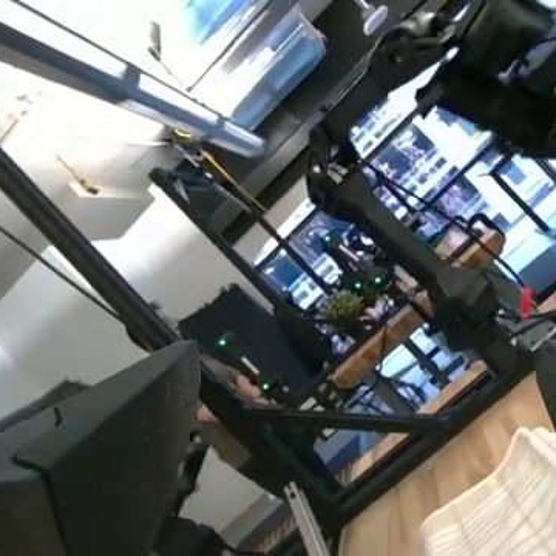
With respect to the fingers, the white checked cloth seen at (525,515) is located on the right.
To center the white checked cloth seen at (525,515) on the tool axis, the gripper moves 0.160 metres right and 0.305 metres down.
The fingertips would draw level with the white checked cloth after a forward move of 0.251 metres.
